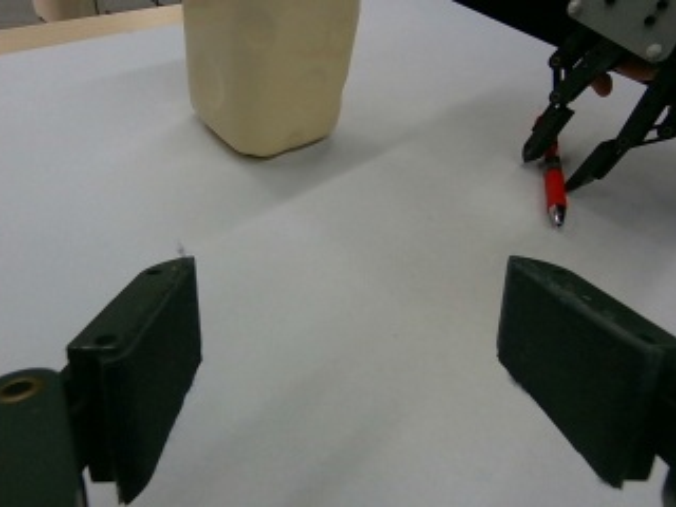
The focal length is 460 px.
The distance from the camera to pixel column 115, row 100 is 31.9 cm.
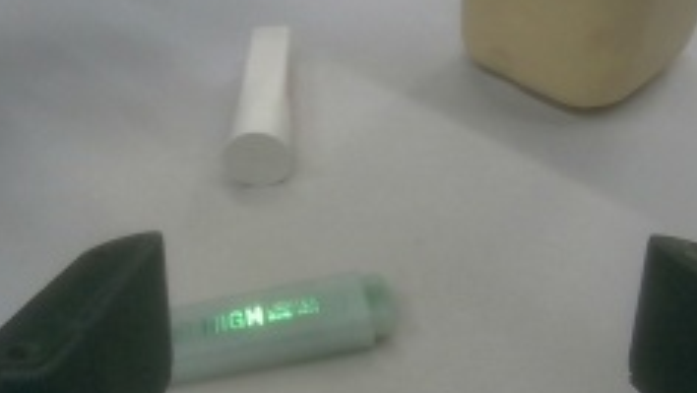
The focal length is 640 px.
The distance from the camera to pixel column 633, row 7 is 23.4 cm.
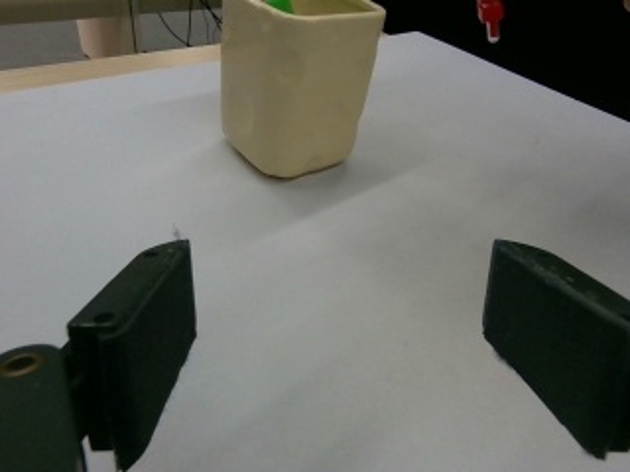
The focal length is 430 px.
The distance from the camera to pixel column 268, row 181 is 30.6 cm.
